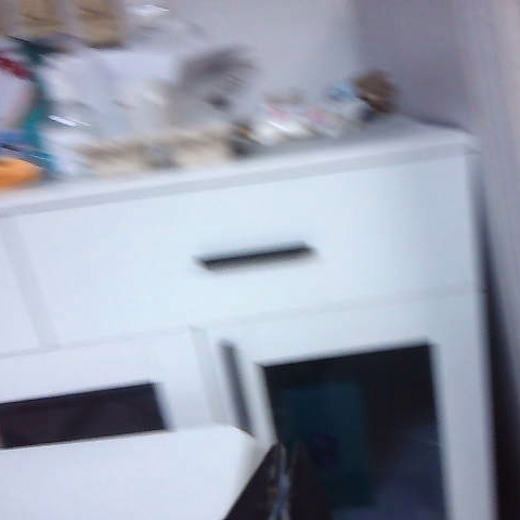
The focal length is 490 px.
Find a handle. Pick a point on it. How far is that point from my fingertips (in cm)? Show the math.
Where the fingertips would meet: pixel (285, 450), depth ≈ 9.6 cm
Handle: pixel (297, 249), depth ≈ 65.3 cm
Ahead = object depth - fingertip depth = 65.3 - 9.6 = 55.7 cm
Right of the fingertips ≈ -3.6 cm
Down from the fingertips ≈ -4.9 cm
Distance = √(ahead² + right² + down²) = √(55.7² + (-3.6)² + (-4.9)²) = 56.0 cm
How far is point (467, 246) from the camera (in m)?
0.667
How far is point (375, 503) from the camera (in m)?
0.797
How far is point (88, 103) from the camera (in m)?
0.705
